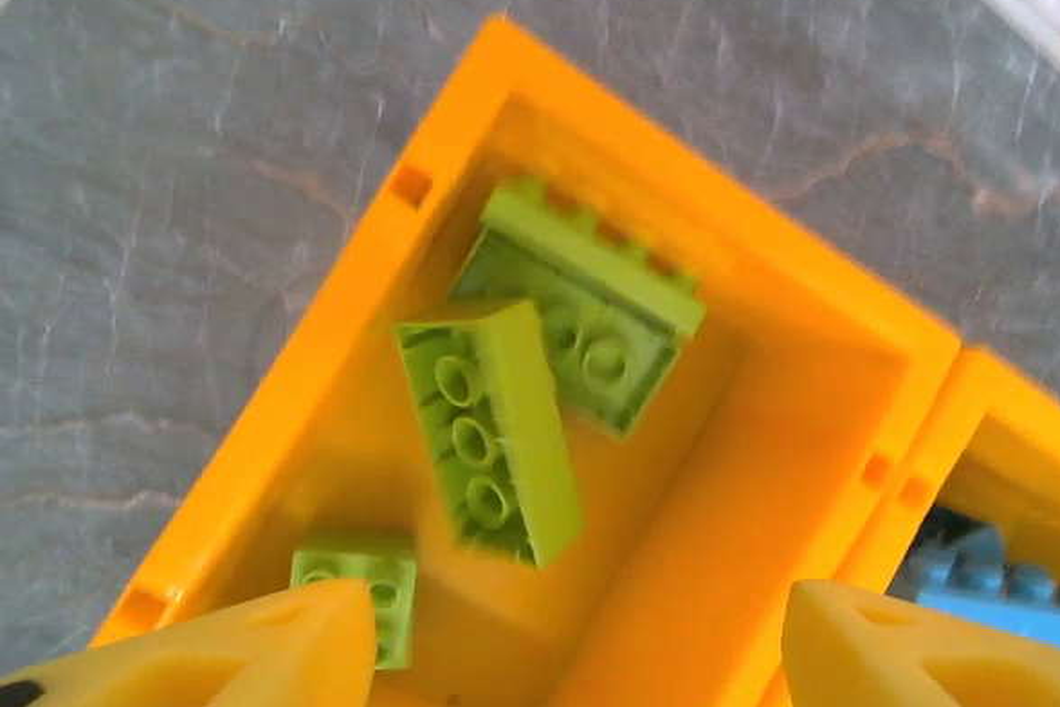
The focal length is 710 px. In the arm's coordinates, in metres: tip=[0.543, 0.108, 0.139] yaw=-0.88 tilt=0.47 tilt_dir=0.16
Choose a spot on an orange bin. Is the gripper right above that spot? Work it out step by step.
Orange bin: at (325, 348)
Where the gripper would land: (496, 473)
Gap right in the picture ≈ -0.035 m
Gap up in the picture ≈ 0.034 m
Picture right, in the arm's axes = (cos(yaw), sin(yaw)) = (cos(-0.88), sin(-0.88)) = (0.637, -0.771)
Picture up, in the arm's axes = (-sin(yaw), cos(yaw)) = (0.771, 0.637)
Move = gap right * picture right + gap up * picture up = -0.035 * (0.637, -0.771) + 0.034 * (0.771, 0.637) = (0.004, 0.049) m
Target = tip + move = (0.543, 0.108) + (0.004, 0.049) = (0.547, 0.157) m
Distance to move = sqrt(0.004^2 + 0.049^2) = 0.049 m
Lined up (within 0.02 m)? 0.049 >= 0.02, so no
